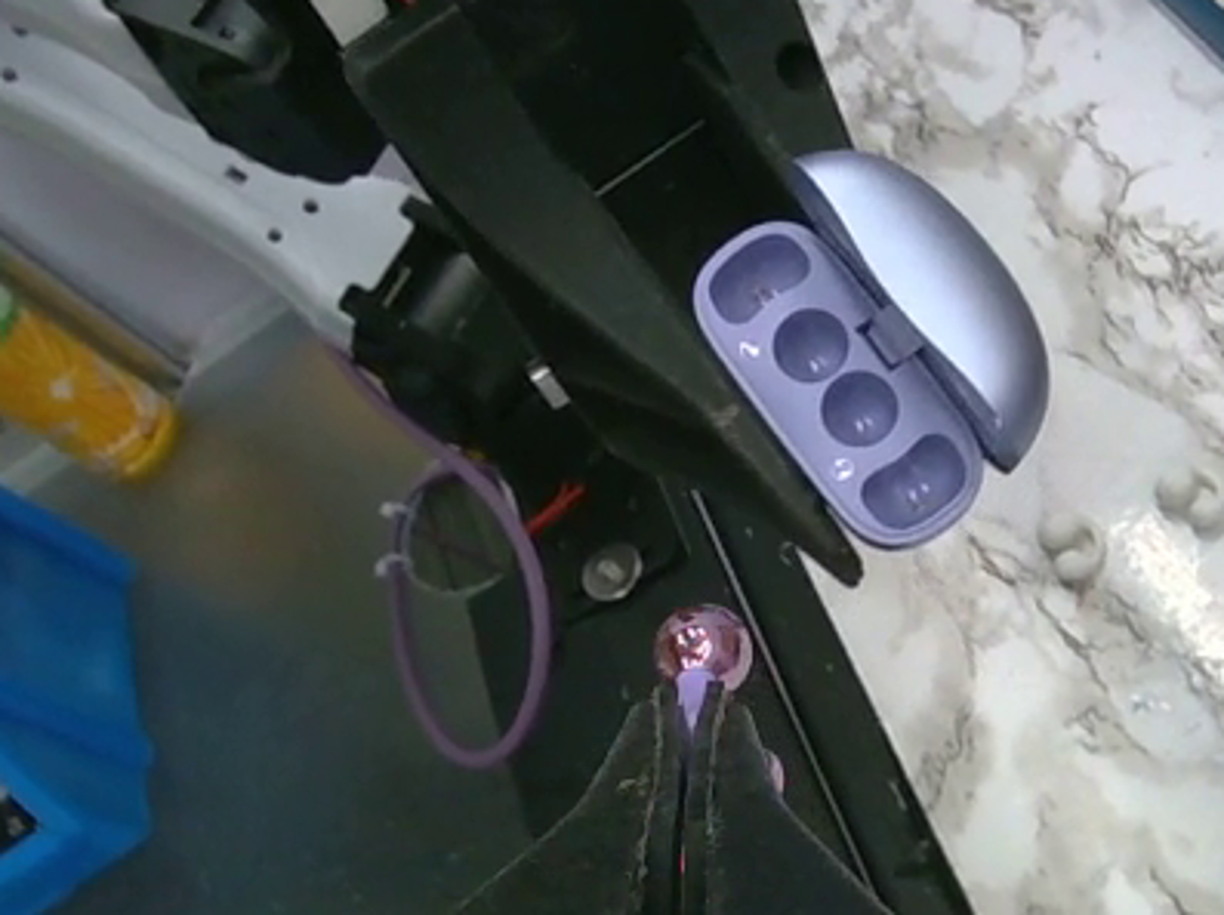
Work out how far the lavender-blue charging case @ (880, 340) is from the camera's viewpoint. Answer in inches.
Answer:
8.3
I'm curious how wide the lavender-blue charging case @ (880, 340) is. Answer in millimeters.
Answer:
47
